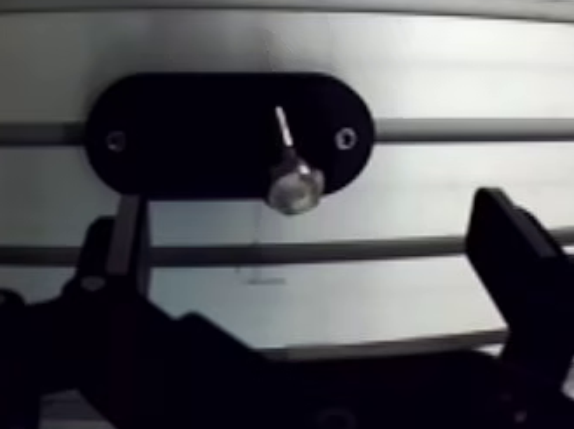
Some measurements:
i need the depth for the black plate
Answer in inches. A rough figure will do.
9
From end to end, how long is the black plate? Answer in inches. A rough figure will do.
4
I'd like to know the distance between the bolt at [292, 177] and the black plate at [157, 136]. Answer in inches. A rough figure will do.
2
